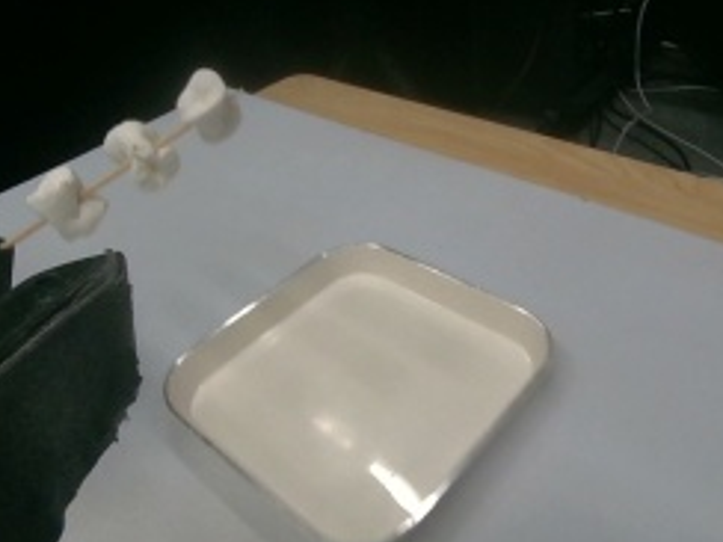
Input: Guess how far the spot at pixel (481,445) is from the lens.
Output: approx. 273 millimetres
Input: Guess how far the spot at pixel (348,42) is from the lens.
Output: approx. 1356 millimetres
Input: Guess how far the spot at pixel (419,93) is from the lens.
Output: approx. 1498 millimetres
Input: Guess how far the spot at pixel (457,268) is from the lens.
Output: approx. 384 millimetres
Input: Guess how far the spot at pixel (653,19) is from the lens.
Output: approx. 1714 millimetres
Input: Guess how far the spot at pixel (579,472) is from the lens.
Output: approx. 270 millimetres
